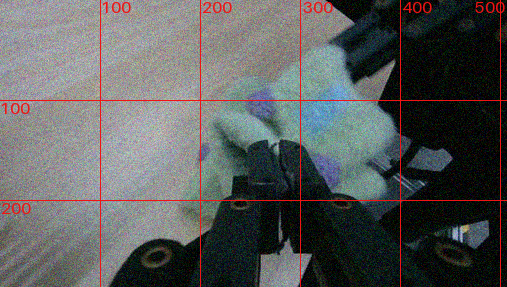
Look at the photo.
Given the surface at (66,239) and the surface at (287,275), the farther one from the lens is the surface at (287,275).
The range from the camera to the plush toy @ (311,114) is 12 centimeters.
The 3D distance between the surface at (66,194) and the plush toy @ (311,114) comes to 13 centimeters.
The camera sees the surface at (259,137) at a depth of 11 centimeters.
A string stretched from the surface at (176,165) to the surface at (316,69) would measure 10 centimeters.
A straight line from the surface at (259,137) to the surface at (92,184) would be 10 centimeters long.
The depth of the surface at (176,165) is 17 centimeters.
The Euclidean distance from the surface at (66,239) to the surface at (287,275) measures 12 centimeters.
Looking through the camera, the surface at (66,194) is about 13 centimeters away.
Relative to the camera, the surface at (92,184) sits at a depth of 14 centimeters.
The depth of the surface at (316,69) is 13 centimeters.
